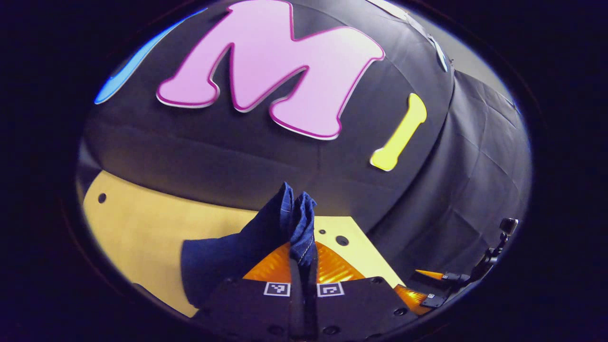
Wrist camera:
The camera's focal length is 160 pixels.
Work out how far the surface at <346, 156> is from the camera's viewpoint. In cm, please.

35.3 cm

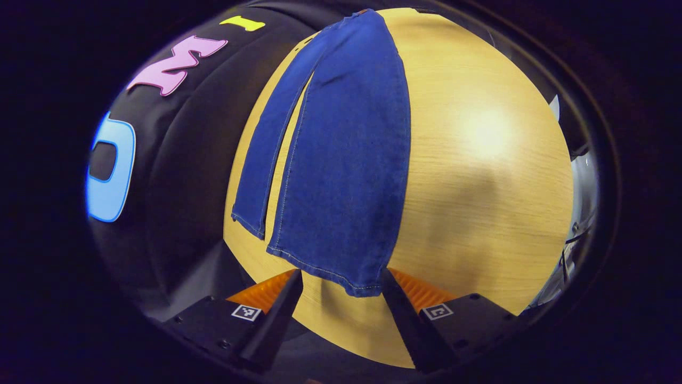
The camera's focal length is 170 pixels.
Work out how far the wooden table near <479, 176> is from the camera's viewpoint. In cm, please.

10.6 cm

